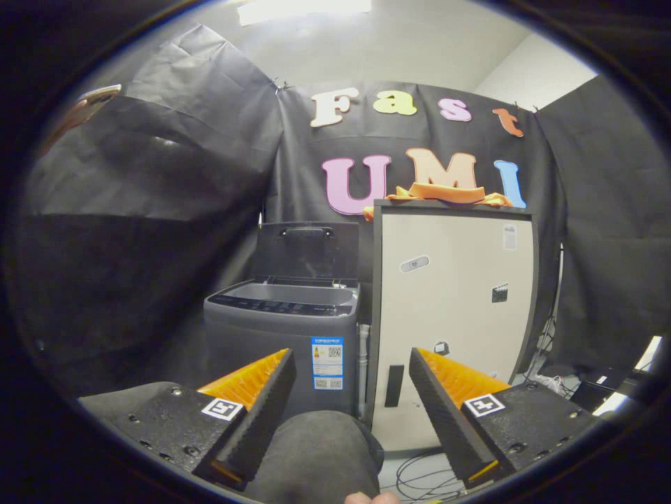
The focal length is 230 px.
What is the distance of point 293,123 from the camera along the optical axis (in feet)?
3.232

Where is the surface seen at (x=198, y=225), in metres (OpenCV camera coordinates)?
(-0.417, -0.094, 0.601)

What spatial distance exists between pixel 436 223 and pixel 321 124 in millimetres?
905

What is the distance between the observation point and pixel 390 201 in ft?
1.302

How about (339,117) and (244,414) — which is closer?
(244,414)

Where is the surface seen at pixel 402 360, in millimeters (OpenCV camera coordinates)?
(130, 248, 397)

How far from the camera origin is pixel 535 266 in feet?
1.166

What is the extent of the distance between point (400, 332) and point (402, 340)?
0.84 inches

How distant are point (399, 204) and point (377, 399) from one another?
47.9 centimetres

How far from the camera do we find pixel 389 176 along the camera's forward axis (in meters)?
0.900

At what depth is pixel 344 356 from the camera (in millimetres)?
416

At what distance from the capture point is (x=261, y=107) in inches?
31.79

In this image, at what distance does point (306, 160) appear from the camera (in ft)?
3.250

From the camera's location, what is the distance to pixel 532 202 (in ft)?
2.646

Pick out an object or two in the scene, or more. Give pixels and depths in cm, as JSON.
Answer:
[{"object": "washer", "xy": [285, 337], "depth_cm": 41.7}, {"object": "taller cabinet", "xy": [456, 307], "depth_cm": 38.3}]

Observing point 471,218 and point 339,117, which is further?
point 339,117

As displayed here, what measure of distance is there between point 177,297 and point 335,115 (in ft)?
3.603
